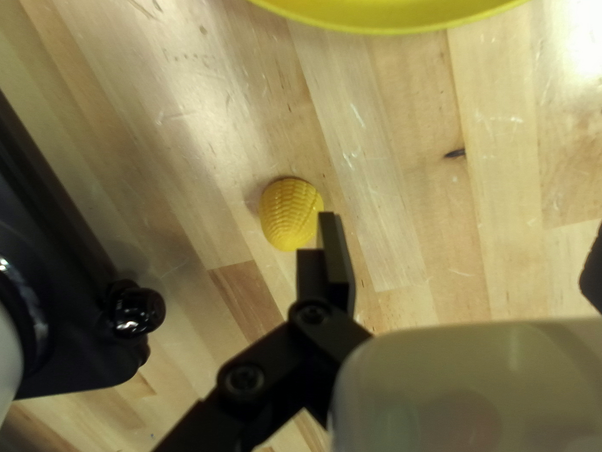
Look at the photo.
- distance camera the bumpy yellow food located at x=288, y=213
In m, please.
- 0.249 metres
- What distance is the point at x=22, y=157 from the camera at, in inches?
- 8.7 inches
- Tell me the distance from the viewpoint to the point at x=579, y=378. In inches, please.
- 2.7 inches
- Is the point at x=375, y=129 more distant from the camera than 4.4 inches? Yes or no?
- Yes
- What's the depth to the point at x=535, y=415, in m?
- 0.064 metres
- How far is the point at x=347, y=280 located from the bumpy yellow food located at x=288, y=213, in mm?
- 142 millimetres
